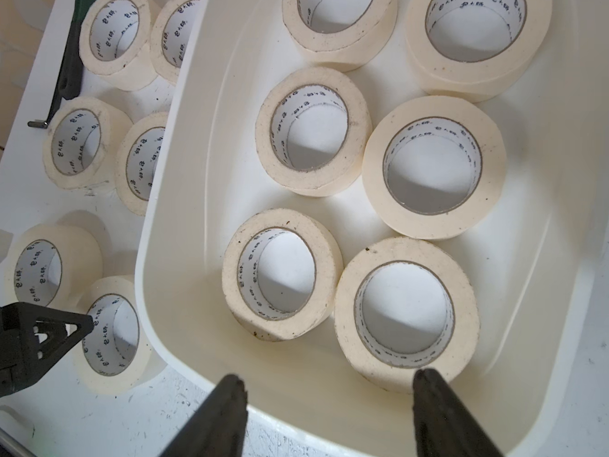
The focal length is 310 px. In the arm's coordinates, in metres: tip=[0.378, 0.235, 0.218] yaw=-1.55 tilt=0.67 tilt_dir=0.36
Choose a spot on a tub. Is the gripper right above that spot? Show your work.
Tub: at (405, 315)
Spot straight below the gripper: (378, 314)
Gap right in the image ≈ 0.025 m
Gap up in the image ≈ -0.001 m
Image right, in the arm's axes = (cos(yaw), sin(yaw)) = (cos(-1.55), sin(-1.55)) = (0.021, -1.000)
Image up, in the arm's axes = (-sin(yaw), cos(yaw)) = (1.000, 0.021)
Move = gap right · image right + gap up · image up = 0.025 · (0.021, -1.000) + (-0.001) · (1.000, 0.021) = (0.000, -0.025) m
New position = tip + move = (0.378, 0.235) + (0.000, -0.025) = (0.378, 0.210) m
Length of the move = √(0.000² + (-0.025)²) = 0.025 m
Lined up (within 0.02 m)? 0.025 ≥ 0.02, so no
